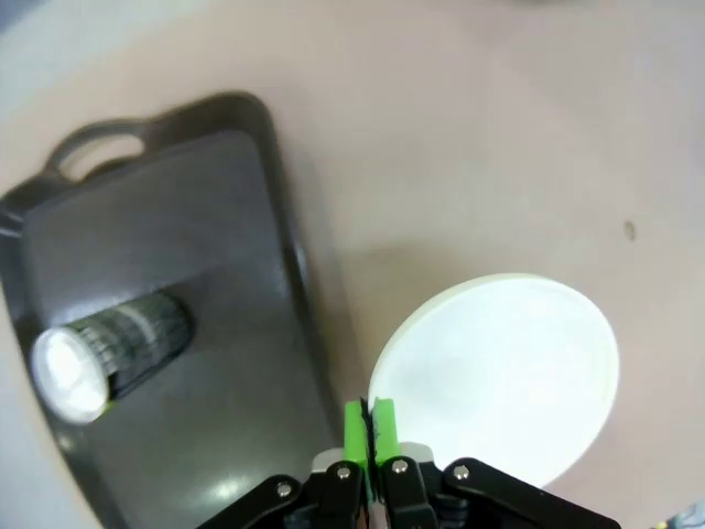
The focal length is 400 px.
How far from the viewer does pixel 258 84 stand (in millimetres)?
249

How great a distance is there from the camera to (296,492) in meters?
0.087

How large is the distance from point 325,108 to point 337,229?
8.2cm

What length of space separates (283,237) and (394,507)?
20.2 cm

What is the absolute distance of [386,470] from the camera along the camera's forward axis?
0.097 meters

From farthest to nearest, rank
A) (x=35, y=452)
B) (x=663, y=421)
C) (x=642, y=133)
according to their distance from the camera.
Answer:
1. (x=35, y=452)
2. (x=663, y=421)
3. (x=642, y=133)

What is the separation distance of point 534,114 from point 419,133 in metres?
0.085

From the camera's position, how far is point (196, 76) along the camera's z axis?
0.819ft

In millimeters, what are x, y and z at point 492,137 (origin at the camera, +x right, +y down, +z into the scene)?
(94, -89, 247)

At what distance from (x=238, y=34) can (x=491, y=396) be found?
275 millimetres

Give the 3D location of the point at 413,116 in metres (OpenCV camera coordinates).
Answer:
(0.040, -0.101, 0.248)

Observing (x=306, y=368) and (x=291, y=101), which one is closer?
(x=291, y=101)

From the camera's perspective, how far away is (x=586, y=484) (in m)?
0.285

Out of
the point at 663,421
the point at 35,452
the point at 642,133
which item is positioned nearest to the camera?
the point at 642,133

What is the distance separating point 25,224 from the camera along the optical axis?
27.0 centimetres

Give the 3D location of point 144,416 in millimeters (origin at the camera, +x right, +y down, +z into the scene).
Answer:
(-172, 121, 287)

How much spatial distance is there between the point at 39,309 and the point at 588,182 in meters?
0.463

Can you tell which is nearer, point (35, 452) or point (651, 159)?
point (651, 159)

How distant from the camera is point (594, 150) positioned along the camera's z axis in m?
0.243

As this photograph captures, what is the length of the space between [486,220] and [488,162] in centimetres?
3.9

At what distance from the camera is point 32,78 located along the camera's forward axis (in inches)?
10.00

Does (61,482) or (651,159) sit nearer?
(651,159)

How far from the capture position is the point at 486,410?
14.6 cm
